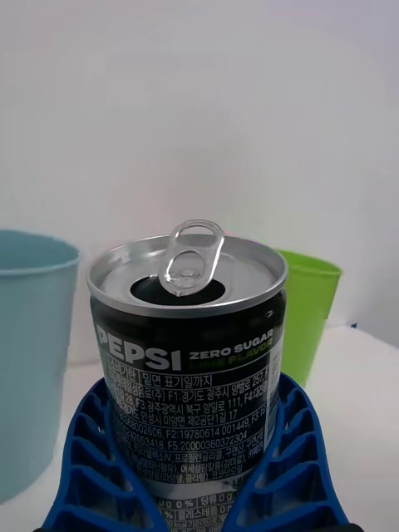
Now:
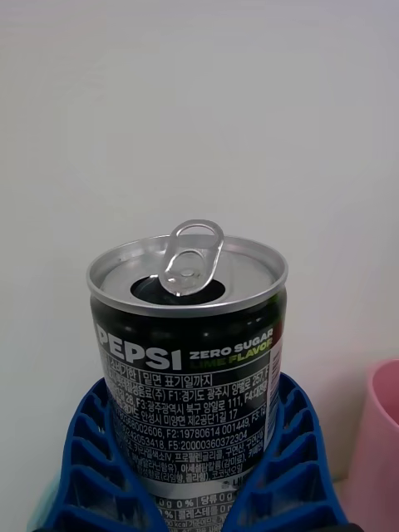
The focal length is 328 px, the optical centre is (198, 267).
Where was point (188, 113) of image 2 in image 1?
[31, 29]
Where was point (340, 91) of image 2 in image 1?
[140, 45]
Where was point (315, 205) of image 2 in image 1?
[124, 117]
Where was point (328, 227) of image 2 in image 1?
[135, 135]
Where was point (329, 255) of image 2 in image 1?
[136, 156]
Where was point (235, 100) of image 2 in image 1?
[66, 31]
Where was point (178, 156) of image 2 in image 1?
[22, 57]
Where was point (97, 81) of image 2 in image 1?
out of view
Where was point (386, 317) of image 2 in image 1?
[182, 214]
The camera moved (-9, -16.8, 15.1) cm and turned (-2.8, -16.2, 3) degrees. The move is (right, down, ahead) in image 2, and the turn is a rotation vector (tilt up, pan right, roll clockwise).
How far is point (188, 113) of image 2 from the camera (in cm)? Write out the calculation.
Same point in image 1: (31, 29)
Lens distortion: small
With the camera's turn undone = (31, 29) rotated by (2.8, 16.2, -3) degrees = (121, 36)
Parallax in y = 36 − 113 = -77 px
Pixels from centre = 36 − 267 = -231 px
Depth = (focal length × move down − pixels from centre × move ahead) ÷ parallax = (328 × (-16.8) − (-231) × 15.1) ÷ (-77) = (-5510.4 − (-3488.1)) ÷ (-77) = -2022.3 ÷ (-77) = 26.3 cm
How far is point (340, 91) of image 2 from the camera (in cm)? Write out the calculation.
Same point in image 1: (140, 45)
Lens distortion: small
With the camera's turn undone = (140, 45) rotated by (2.8, 16.2, -3) degrees = (221, 25)
Parallax in x = 221 − 340 = -119 px
Pixels from centre = 221 − 198 = 23 px
Depth = (focal length × move right − pixels from centre × move ahead) ÷ parallax = (328 × (-9) − 23 × 15.1) ÷ (-119) = (-2952 − 347.3) ÷ (-119) = -3299.3 ÷ (-119) = 27.7 cm
